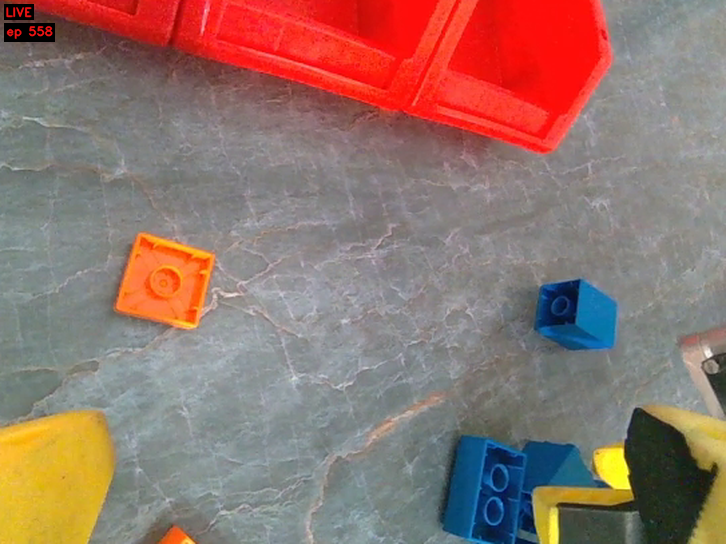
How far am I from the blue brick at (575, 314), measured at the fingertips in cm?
26.1 cm
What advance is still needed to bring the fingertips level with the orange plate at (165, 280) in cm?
11.7 cm
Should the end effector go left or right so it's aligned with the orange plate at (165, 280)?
left
